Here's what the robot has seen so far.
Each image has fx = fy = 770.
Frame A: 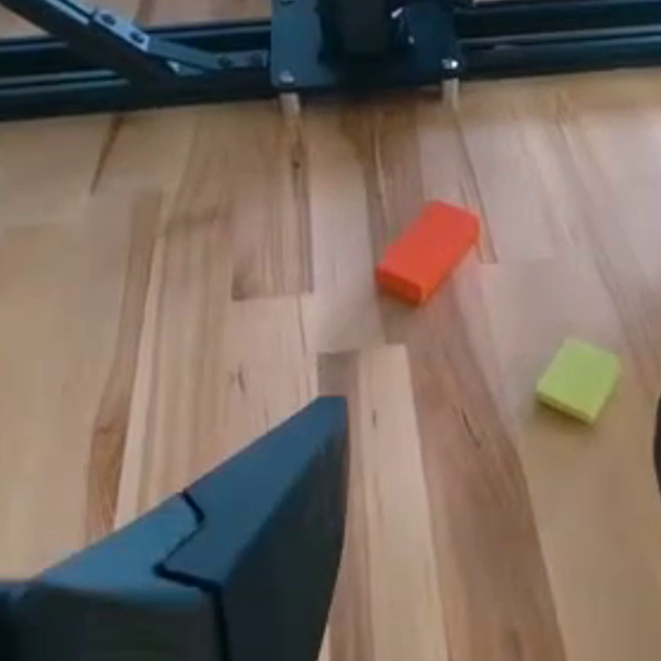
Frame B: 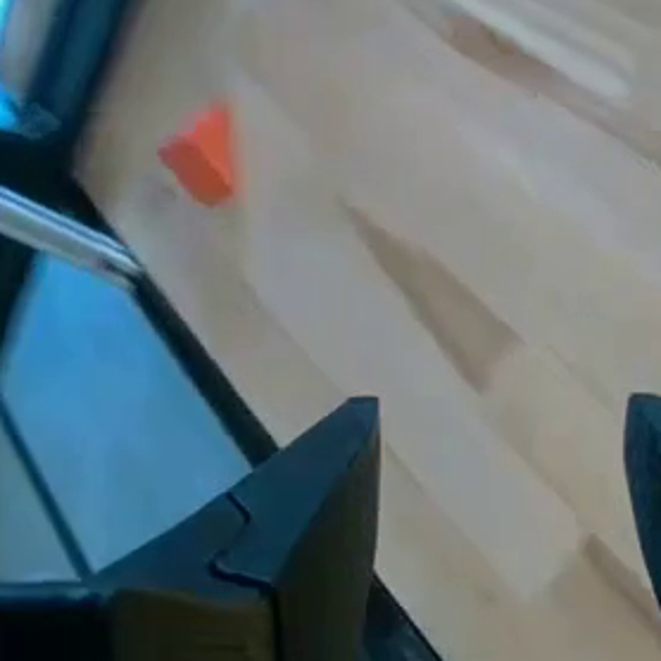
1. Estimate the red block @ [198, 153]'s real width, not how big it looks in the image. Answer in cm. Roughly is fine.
Approximately 4 cm.
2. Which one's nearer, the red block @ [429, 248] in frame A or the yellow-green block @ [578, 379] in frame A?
The yellow-green block.
